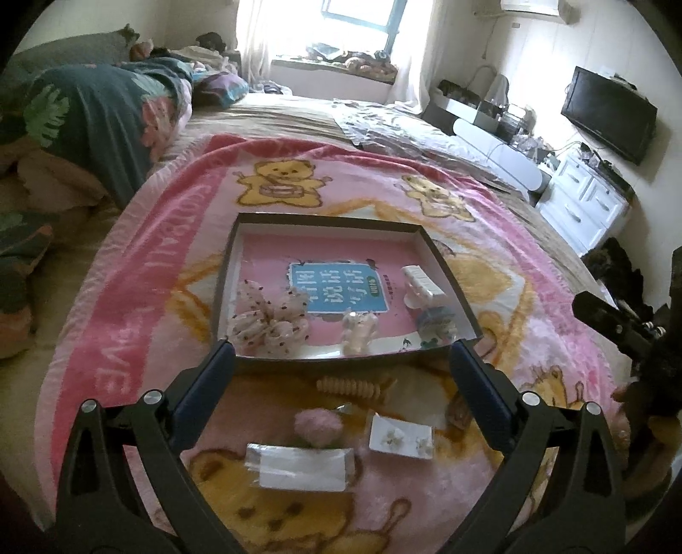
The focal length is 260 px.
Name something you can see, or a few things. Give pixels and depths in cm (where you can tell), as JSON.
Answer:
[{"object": "shallow dark-walled box", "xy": [330, 223], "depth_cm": 39.9}, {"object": "floral quilt", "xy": [98, 111]}, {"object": "white clip", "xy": [422, 284], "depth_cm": 32.2}, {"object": "spotted scrunchie", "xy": [267, 320], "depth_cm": 25.9}, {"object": "blanket", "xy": [141, 273], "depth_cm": 28.6}, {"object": "television", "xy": [610, 113]}]

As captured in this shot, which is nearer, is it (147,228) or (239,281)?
(239,281)

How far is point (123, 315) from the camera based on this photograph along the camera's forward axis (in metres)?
0.239

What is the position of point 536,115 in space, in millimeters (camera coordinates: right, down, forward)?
(1696, -1354, 1489)

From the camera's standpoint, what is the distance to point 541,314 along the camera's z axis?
399 mm

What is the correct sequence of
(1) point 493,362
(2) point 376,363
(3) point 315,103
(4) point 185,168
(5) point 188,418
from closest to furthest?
(5) point 188,418, (2) point 376,363, (1) point 493,362, (4) point 185,168, (3) point 315,103

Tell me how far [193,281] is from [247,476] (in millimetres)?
240

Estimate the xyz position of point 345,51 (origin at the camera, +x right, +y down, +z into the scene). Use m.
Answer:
(0.048, -2.360, 2.084)

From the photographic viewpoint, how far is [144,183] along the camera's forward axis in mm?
360

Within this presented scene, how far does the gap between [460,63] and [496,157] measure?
1501 mm

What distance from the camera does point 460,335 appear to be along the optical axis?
31.9 cm

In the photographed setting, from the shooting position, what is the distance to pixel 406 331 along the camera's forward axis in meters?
0.312

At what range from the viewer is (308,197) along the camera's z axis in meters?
0.489

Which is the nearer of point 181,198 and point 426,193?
point 181,198

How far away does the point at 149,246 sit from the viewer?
32.0cm

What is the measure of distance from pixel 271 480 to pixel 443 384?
0.690 feet

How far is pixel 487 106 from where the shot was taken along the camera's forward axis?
1878mm

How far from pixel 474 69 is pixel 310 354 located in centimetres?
338.1
